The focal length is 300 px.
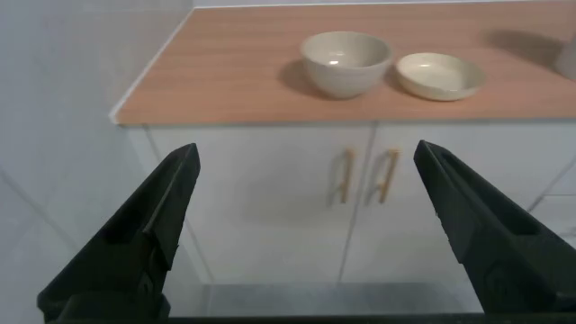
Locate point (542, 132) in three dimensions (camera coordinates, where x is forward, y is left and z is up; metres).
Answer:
(0.465, -0.411, 0.054)

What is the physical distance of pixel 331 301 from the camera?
3.240 ft

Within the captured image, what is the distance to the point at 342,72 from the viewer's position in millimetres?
428

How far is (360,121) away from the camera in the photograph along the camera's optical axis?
0.447 metres

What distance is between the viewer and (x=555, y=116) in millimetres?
448

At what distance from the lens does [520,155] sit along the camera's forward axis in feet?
1.634

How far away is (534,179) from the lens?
53.9 centimetres

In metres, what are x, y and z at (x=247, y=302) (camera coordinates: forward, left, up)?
(0.998, 0.137, -0.467)

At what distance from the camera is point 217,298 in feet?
3.295

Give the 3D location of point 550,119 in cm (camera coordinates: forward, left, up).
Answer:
(44.9, -40.9, 7.3)

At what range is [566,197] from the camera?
576 millimetres

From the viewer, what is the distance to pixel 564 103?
47.1 cm
